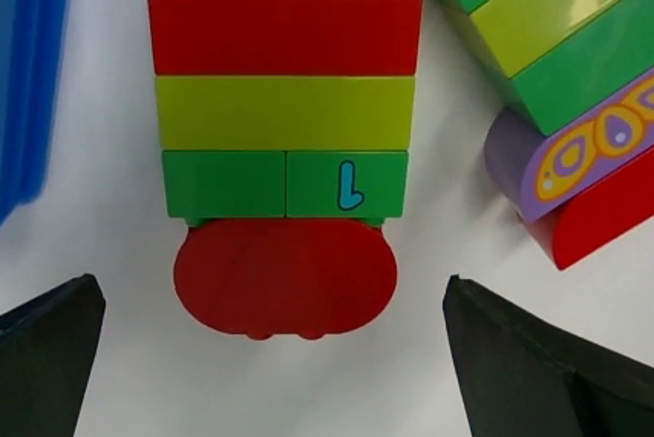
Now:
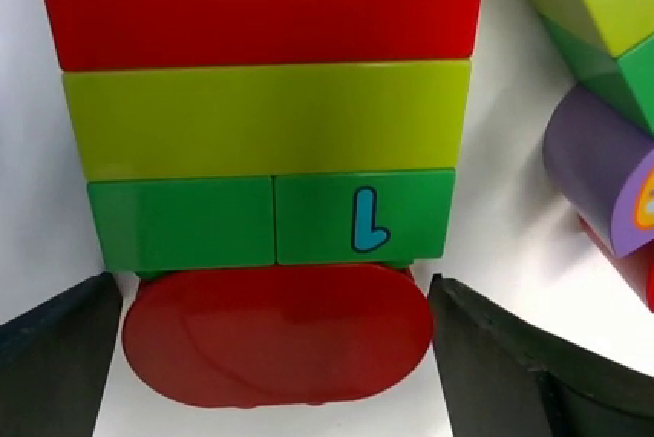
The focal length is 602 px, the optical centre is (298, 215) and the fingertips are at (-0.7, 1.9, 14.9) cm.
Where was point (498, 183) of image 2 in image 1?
[453, 179]
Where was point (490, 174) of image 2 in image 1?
[446, 171]
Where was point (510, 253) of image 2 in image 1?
[469, 236]
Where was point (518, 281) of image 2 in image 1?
[477, 259]
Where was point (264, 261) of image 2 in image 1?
[277, 214]
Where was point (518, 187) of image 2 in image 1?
[468, 184]
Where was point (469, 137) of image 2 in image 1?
[427, 140]
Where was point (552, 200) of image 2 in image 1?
[494, 197]
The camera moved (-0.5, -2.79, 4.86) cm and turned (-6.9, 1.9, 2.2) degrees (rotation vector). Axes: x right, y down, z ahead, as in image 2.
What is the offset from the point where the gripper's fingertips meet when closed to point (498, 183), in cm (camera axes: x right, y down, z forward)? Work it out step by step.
In image 1: (453, 179)
Lens distortion: small
Without the rotation = (453, 179) rotated by (6.9, -1.9, -2.2) degrees = (431, 100)
Parallax in y = 100 − 183 = -83 px
Pixels from centre = 100 − 215 = -115 px
Depth = (focal length × move down − pixels from centre × move ahead) / parallax = (602 × (-2.79) − (-115) × 4.86) / (-83) = (-1679.58 − (-558.9)) / (-83) = -1120.68 / (-83) = 13.5 cm
Right of the camera = (x − centre x) × depth / focal length = (498 − 298) × 13.5 / 602 = 4.5 cm
Down from the camera = (y − centre y) × depth / focal length = (183 − 215) × 13.5 / 602 = -0.7 cm
From the fingertips = (right, down, depth) − fingertips = (4.5, -0.7, 13.5) − (-0.7, 1.9, 14.9) = (5.2, -2.6, -1.4) cm
Would the fingertips close on that exact spot? no
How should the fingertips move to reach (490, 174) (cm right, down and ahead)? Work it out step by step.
In image 1: (446, 171)
Lens distortion: small
Without the rotation = (446, 171) rotated by (6.9, -1.9, -2.2) degrees = (424, 92)
Parallax in y = 92 − 174 = -82 px
Pixels from centre = 92 − 215 = -123 px
Depth = (focal length × move down − pixels from centre × move ahead) / parallax = (602 × (-2.79) − (-123) × 4.86) / (-82) = (-1679.58 − (-597.78)) / (-82) = -1081.8 / (-82) = 13.2 cm
Right of the camera = (x − centre x) × depth / focal length = (490 − 298) × 13.2 / 602 = 4.2 cm
Down from the camera = (y − centre y) × depth / focal length = (174 − 215) × 13.2 / 602 = -0.9 cm
From the fingertips = (right, down, depth) − fingertips = (4.2, -0.9, 13.2) − (-0.7, 1.9, 14.9) = (4.9, -2.8, -1.7) cm
Would the fingertips close on that exact spot? no
